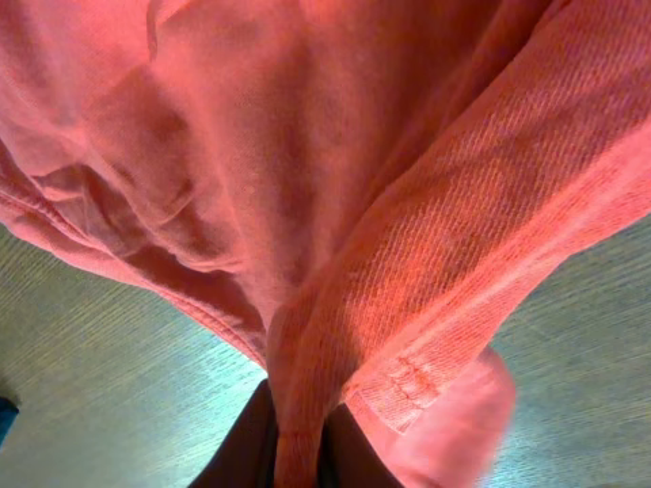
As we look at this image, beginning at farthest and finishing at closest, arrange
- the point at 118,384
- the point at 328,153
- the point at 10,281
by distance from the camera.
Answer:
the point at 118,384 > the point at 10,281 > the point at 328,153

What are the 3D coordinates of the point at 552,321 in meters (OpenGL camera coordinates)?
(0.088, -0.030, -0.175)

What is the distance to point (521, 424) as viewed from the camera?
0.211 m

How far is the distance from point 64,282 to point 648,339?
0.249 metres

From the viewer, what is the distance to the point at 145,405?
24.8 cm

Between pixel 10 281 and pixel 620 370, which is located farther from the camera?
pixel 10 281

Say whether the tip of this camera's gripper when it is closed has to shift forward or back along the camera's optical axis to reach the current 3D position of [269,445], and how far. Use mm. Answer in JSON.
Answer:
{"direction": "back", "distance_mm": 25}

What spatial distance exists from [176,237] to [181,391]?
4.50 inches

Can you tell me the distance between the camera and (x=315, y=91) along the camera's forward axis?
13.3cm

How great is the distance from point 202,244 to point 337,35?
3.35 inches

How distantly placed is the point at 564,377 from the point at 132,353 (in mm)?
204

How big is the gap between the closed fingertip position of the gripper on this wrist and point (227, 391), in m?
0.149

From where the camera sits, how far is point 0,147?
6.22 inches

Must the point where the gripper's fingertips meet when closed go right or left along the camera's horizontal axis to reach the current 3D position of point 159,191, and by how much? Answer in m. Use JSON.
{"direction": "left", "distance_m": 0.052}

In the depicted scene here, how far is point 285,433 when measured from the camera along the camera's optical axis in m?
0.074

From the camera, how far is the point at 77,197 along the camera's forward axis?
0.161 metres

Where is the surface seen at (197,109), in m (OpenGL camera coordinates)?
(-0.041, 0.044, -0.140)

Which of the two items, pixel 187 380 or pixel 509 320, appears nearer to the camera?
pixel 509 320

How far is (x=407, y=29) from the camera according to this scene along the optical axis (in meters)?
0.122

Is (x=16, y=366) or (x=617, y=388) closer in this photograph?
(x=617, y=388)

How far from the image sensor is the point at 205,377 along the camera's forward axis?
22.5 cm

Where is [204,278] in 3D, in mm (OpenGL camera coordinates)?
(-48, -14, -172)

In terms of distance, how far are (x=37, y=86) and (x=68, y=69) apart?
15 millimetres

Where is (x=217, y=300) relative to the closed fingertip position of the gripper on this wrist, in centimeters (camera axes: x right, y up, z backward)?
(-3.7, 1.1, -8.0)

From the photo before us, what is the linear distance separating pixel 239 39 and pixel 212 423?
208 mm

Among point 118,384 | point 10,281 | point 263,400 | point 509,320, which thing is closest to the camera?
point 263,400

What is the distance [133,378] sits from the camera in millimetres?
236
